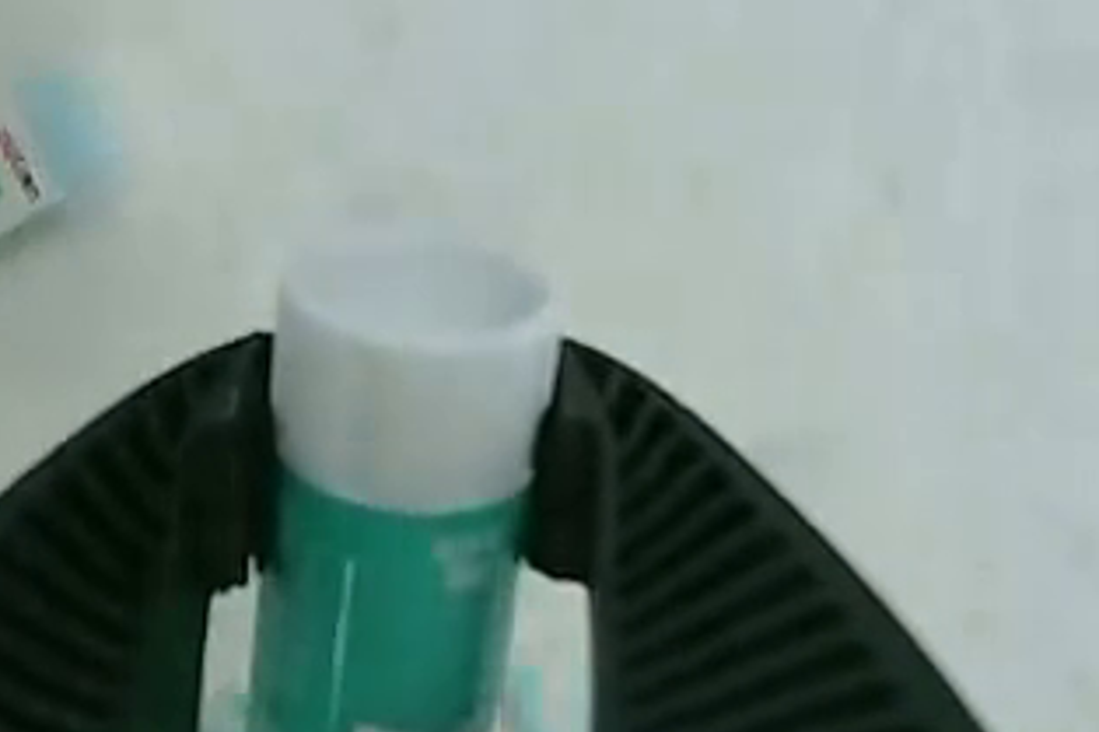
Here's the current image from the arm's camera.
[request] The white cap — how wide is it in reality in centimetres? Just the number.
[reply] 2.1
